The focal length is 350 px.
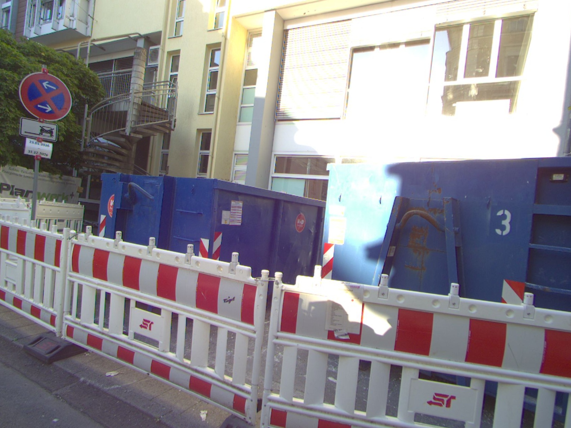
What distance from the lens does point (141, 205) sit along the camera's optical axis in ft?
15.5

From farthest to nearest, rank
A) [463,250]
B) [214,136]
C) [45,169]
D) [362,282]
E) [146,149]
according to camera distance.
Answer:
[146,149]
[214,136]
[45,169]
[362,282]
[463,250]

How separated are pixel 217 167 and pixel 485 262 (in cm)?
993

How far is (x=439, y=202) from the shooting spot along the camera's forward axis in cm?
331

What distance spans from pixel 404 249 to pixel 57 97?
15.8ft

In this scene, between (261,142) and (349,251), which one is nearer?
(349,251)

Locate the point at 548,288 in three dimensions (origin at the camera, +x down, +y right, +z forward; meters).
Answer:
(0.57, 2.09, 2.83)

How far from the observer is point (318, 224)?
6056 mm

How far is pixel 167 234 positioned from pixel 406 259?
2.78 meters

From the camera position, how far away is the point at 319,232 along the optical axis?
605 cm

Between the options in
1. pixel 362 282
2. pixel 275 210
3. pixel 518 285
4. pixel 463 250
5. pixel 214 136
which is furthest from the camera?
pixel 214 136

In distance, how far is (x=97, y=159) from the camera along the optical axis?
9.98 m

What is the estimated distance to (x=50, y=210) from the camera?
8872 millimetres

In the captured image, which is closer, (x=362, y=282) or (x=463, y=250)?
(x=463, y=250)

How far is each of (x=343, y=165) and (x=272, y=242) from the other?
8137mm

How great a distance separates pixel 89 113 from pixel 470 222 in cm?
1011

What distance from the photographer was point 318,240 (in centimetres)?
605

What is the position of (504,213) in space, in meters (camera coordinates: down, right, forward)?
(0.00, 1.84, 3.00)

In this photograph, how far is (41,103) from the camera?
15.1 feet

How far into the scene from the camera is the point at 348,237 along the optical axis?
391 cm

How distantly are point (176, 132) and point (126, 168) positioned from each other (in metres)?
2.79

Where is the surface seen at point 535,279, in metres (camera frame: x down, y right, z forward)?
(0.52, 2.03, 2.90)

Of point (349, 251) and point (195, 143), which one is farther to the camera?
point (195, 143)
